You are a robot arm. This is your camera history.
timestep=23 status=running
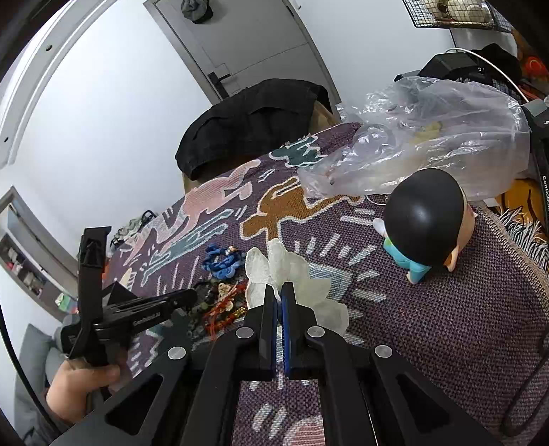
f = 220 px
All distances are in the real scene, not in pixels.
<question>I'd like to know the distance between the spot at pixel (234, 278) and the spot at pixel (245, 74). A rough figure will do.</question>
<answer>156 cm</answer>
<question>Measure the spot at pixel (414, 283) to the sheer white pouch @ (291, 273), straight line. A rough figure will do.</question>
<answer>10 cm</answer>
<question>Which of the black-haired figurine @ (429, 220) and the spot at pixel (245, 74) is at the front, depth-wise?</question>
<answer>the black-haired figurine @ (429, 220)</answer>
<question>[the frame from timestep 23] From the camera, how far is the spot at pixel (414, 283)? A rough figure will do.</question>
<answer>15 cm</answer>
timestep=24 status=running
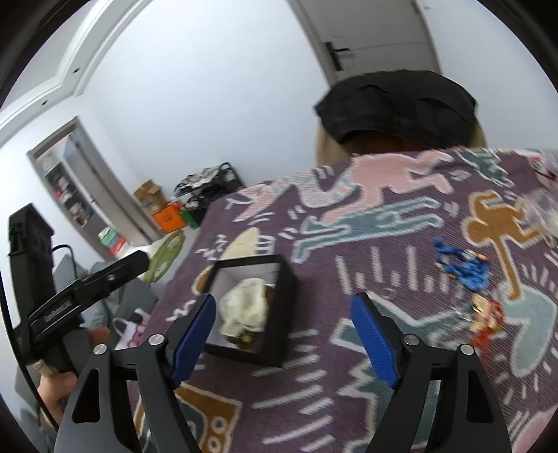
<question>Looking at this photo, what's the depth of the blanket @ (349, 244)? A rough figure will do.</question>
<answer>28 cm</answer>
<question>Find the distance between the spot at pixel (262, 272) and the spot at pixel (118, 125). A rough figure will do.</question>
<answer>252 cm</answer>
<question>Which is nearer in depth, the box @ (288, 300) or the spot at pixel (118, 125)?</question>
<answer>the box @ (288, 300)</answer>
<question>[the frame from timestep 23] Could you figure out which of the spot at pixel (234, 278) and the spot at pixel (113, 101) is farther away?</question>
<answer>the spot at pixel (113, 101)</answer>
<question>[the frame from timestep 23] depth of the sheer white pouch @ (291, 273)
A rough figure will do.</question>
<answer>14 cm</answer>
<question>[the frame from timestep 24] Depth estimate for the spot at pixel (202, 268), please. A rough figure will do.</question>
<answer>38 cm</answer>
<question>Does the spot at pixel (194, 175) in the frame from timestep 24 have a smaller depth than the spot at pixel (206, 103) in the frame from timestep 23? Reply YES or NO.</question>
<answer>NO</answer>
